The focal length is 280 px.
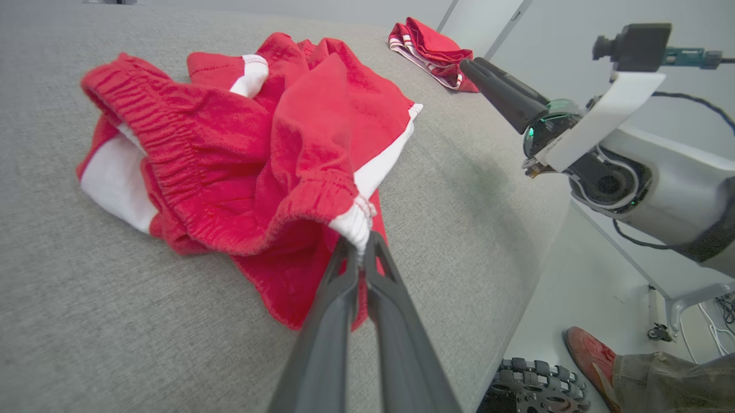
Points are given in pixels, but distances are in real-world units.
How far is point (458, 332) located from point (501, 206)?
0.173 m

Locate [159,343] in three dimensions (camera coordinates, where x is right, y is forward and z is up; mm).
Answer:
(-92, 121, -54)

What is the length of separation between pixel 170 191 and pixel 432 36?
510 mm

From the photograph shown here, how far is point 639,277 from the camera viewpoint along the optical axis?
118.3 cm

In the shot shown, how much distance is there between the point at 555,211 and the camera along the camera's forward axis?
0.390 m

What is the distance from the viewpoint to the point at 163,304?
0.424 feet

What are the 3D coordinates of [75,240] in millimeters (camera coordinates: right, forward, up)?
(-137, 126, -9)

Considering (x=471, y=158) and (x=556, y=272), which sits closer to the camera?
(x=471, y=158)

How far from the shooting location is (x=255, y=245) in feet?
0.412

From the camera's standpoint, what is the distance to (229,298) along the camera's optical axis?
0.144 metres

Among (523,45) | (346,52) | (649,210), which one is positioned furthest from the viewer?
(523,45)

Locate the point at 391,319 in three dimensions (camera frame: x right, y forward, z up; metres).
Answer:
(0.006, 0.070, -0.024)

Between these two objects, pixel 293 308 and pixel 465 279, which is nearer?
pixel 293 308

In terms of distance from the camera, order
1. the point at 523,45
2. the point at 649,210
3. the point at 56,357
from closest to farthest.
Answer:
1. the point at 56,357
2. the point at 649,210
3. the point at 523,45

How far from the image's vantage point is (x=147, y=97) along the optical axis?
0.366ft

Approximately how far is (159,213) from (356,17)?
3.028 ft

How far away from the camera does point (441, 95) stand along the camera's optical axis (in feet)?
1.361

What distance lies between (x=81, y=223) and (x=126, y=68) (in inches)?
3.07

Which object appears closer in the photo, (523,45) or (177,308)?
(177,308)

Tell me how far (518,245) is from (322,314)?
29.0 cm

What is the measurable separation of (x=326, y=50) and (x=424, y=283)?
0.737 feet

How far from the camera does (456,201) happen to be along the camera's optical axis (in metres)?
0.280

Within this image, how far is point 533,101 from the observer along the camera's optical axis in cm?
22.8
